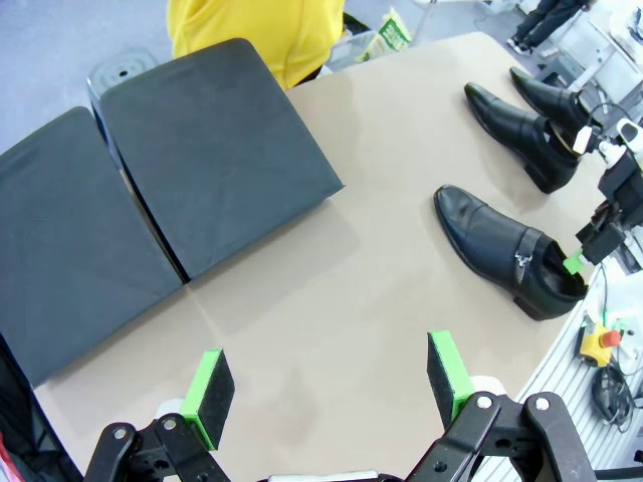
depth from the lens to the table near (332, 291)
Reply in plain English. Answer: The table near (332, 291) appears at a camera distance of 456 millimetres.
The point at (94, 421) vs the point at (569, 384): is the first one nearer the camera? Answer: Yes
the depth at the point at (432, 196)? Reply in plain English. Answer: From the viewpoint of this photo, the point at (432, 196) is 546 millimetres away.
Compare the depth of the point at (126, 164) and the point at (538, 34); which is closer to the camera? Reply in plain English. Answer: The point at (126, 164) and the point at (538, 34) differ in depth, and the closer of them is the point at (126, 164).
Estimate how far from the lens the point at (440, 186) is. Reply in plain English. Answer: From where the picture was taken, the point at (440, 186) is about 557 millimetres away.
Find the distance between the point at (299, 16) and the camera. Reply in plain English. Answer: In this image, the depth of the point at (299, 16) is roughly 539 millimetres.
